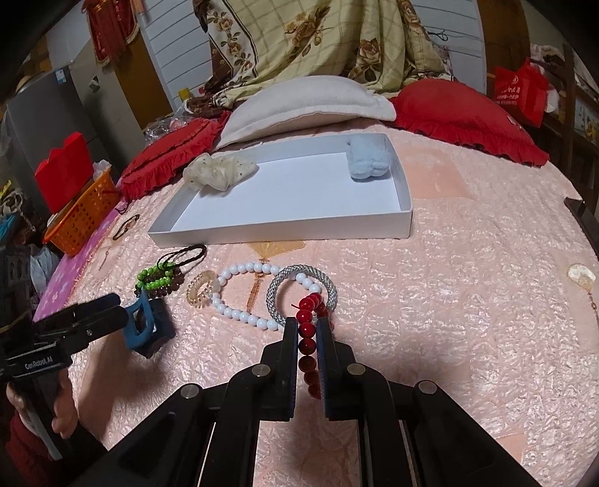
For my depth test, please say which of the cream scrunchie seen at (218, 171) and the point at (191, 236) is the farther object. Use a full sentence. Of the cream scrunchie seen at (218, 171) and the point at (191, 236), the more remote from the camera is the cream scrunchie seen at (218, 171).
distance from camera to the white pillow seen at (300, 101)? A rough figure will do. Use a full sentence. The white pillow seen at (300, 101) appears at a camera distance of 39 centimetres.
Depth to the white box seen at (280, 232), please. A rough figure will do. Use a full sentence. From where the picture was taken, the white box seen at (280, 232) is about 23 centimetres away.
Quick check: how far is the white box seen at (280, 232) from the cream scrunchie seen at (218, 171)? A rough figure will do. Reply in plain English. Straight-line distance, the white box seen at (280, 232) to the cream scrunchie seen at (218, 171): 18 centimetres.
